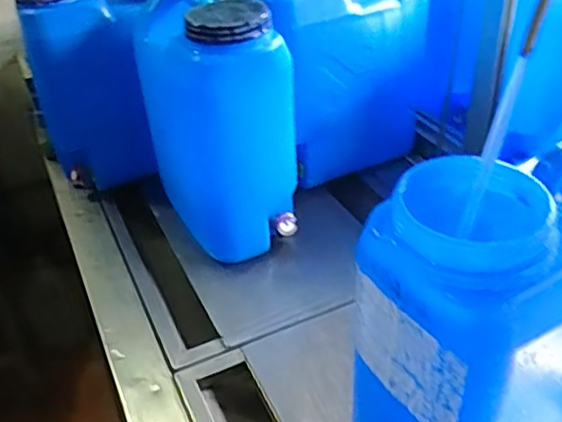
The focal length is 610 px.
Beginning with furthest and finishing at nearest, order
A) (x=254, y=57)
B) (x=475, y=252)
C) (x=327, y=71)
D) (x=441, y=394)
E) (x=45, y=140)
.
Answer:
(x=45, y=140), (x=327, y=71), (x=254, y=57), (x=441, y=394), (x=475, y=252)

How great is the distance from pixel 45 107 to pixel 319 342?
0.781 meters

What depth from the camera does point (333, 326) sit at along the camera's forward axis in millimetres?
925

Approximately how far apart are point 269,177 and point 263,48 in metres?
0.218

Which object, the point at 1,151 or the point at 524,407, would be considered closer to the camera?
the point at 524,407

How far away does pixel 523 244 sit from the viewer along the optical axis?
441 millimetres

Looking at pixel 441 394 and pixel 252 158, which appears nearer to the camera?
pixel 441 394

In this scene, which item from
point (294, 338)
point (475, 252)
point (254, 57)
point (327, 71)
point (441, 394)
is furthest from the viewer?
point (327, 71)

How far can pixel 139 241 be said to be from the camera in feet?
3.786

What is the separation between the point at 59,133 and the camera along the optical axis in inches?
53.24

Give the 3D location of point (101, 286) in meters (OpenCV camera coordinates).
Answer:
(-0.299, 0.127, 1.004)

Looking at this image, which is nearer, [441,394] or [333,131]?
[441,394]

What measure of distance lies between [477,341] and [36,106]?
48.12 inches

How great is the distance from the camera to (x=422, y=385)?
52.3cm

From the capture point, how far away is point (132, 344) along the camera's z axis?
901mm

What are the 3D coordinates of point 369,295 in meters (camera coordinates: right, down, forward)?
(0.077, 0.074, 0.548)

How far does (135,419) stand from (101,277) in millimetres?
293

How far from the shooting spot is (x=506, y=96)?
0.988m

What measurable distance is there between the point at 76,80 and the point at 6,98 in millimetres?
441

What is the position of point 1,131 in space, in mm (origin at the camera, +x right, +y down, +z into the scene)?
(-733, -207, 1541)

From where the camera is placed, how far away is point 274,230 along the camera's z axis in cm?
103.2

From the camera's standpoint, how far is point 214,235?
39.67 inches

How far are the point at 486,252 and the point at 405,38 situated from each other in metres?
0.680
